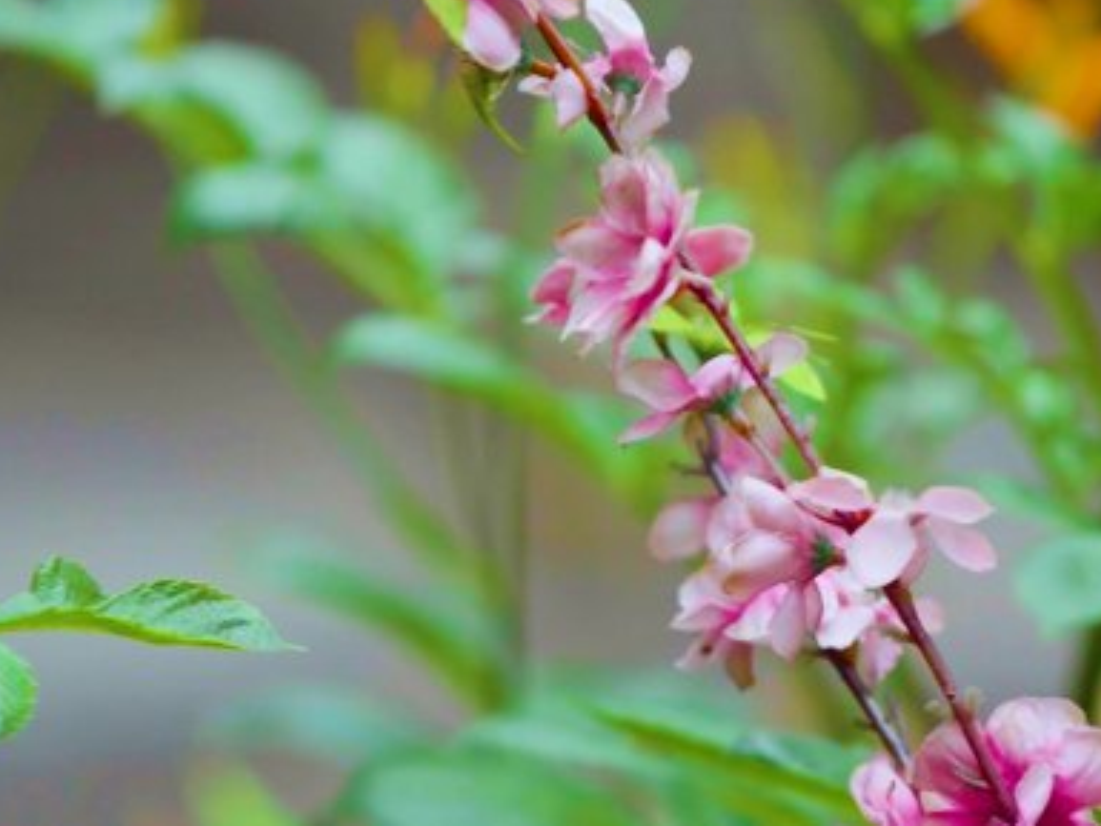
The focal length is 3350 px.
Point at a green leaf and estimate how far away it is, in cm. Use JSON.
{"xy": [398, 613], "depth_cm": 57.6}
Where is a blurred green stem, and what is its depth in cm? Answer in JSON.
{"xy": [330, 401], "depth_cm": 65.1}
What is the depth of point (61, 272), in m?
0.87
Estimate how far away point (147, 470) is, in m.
0.87
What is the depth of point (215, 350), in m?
0.88
